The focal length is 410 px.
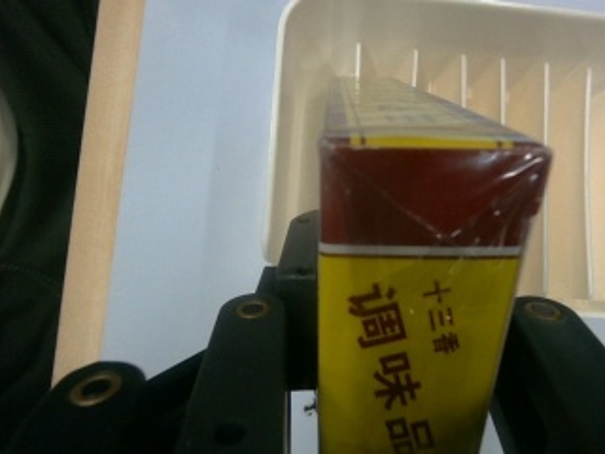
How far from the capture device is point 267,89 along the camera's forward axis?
272 millimetres

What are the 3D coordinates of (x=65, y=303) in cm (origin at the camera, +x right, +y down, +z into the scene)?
(-14.3, 4.7, 25.9)

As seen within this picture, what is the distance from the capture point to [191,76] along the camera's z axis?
10.71 inches

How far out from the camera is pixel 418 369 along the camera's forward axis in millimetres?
61

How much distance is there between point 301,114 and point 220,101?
59 mm

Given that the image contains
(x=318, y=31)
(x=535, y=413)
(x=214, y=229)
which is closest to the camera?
(x=535, y=413)

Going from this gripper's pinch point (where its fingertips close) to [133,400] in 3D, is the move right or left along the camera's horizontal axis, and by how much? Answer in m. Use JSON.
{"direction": "left", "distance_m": 0.041}

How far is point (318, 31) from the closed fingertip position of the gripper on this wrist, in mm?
136

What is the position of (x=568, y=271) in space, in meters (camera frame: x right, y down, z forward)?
(0.136, 0.023, 0.201)

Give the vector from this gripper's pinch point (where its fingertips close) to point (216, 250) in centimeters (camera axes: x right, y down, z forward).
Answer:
(-7.0, 0.8, 15.1)

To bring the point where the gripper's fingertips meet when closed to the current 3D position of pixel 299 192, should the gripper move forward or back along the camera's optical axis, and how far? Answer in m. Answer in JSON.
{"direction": "forward", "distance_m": 0.138}

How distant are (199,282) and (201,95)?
120mm

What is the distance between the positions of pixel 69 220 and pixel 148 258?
0.060 m

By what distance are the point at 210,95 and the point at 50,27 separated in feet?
0.383

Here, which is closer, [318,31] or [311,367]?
[311,367]

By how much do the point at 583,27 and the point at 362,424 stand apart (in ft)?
0.679

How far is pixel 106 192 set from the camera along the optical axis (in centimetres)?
26.5

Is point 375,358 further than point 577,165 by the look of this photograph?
No

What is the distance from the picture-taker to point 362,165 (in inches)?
1.97

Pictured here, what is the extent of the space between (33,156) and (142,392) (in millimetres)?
271

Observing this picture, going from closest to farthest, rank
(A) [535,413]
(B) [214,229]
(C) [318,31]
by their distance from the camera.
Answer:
1. (A) [535,413]
2. (C) [318,31]
3. (B) [214,229]

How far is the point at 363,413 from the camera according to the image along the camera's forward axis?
6.5cm

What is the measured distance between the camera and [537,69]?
208 millimetres

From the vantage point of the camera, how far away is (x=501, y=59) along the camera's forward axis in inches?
8.19

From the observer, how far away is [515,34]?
0.625 ft

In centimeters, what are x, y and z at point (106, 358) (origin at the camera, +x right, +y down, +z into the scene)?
(-11.8, 7.9, 25.6)
